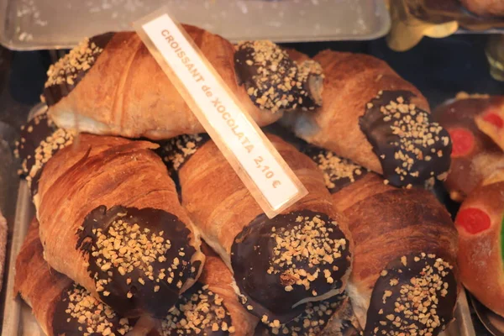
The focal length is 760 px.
> I need the width of the white price label.
Just about 2.1 cm.
> What's the overall length of the white price label?
around 12.0 cm
> Roughly how long would you say the croissant seen at (154, 101) is?
I make the croissant seen at (154, 101) about 14.5 cm.
> I'd like to know the distance between the white price label seen at (222, 113) and the croissant seen at (154, 101).
3.7 cm
